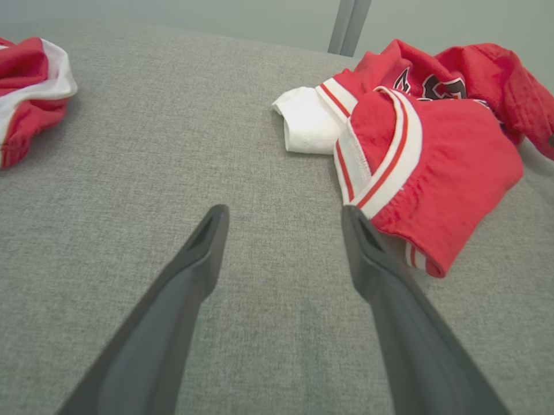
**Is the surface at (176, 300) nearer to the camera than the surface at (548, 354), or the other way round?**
the surface at (176, 300)

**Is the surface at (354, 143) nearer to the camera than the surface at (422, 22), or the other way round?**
the surface at (354, 143)

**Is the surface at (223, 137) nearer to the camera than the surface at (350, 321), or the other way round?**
the surface at (350, 321)

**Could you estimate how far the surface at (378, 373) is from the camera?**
0.132 meters

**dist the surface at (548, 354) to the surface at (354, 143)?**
0.161 meters

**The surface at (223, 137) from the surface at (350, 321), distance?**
0.148 meters

